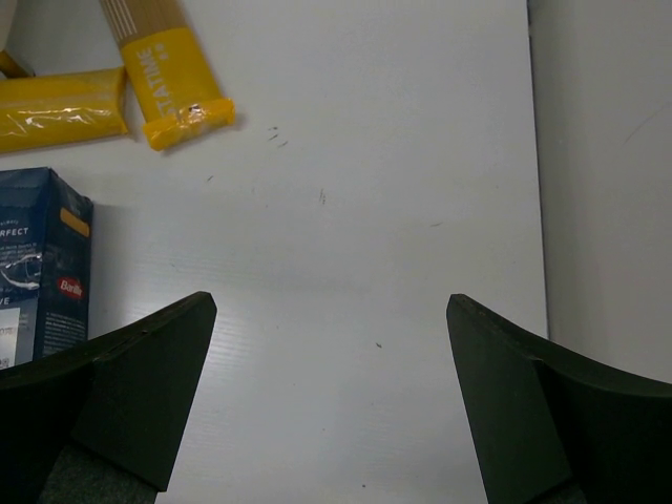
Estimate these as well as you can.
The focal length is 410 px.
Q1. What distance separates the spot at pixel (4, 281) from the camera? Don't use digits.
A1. thirty-one centimetres

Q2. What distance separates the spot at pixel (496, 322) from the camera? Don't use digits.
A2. eleven centimetres

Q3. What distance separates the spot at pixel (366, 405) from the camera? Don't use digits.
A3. thirty-six centimetres

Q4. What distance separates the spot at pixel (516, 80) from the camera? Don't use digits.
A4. forty-nine centimetres

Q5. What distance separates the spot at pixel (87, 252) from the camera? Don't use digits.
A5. thirty-eight centimetres

